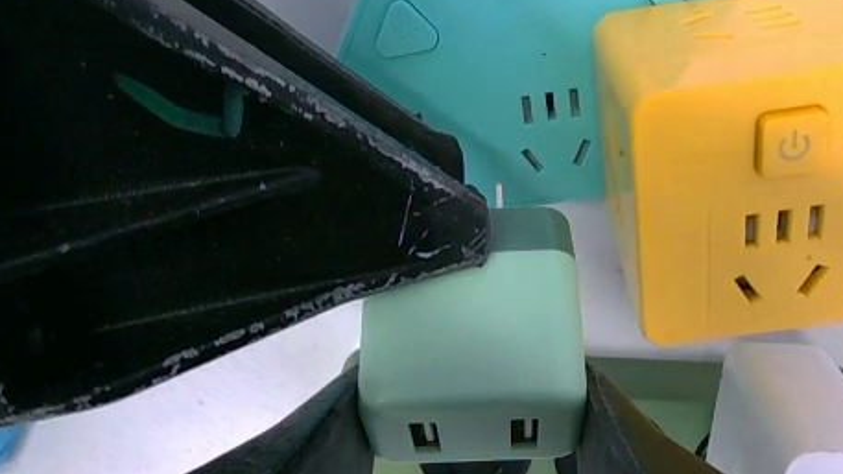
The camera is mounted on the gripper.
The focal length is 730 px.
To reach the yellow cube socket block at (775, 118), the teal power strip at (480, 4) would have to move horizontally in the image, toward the right.
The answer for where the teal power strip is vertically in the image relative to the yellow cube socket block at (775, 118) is up.
